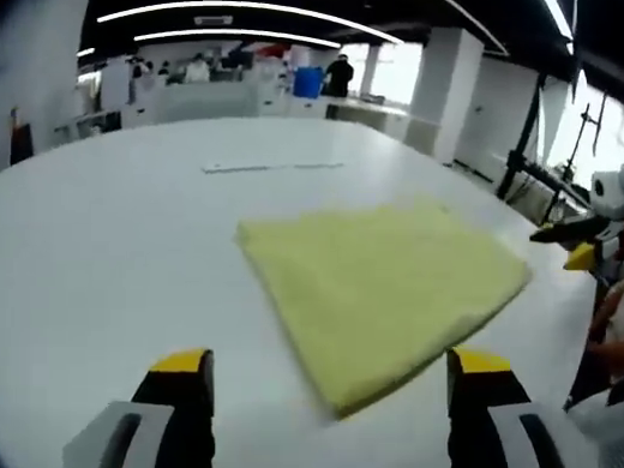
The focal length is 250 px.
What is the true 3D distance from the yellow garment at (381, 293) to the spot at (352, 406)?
Estimated: 12.1 centimetres.
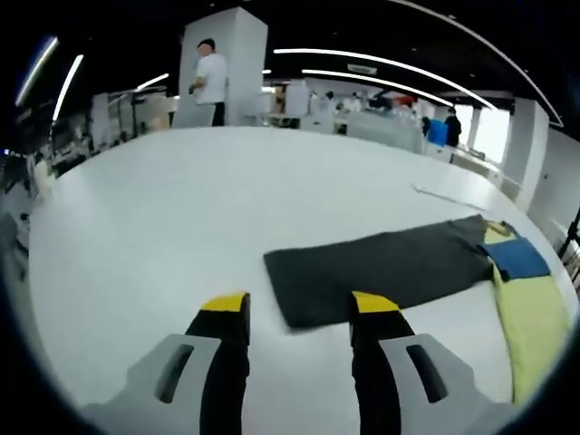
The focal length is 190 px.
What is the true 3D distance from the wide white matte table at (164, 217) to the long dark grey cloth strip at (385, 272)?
Estimated: 33.5 centimetres.
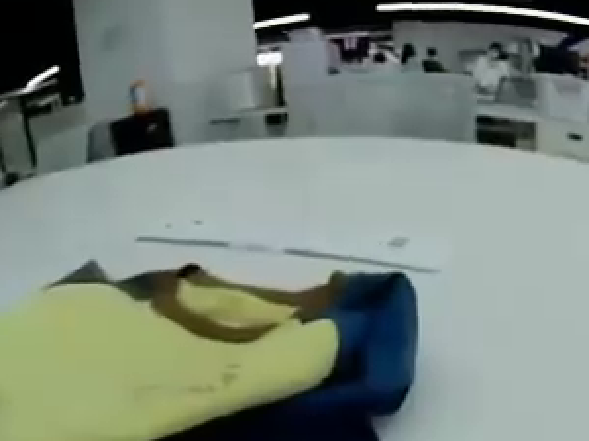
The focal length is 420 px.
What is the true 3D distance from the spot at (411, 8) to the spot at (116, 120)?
Estimated: 442.0 centimetres.
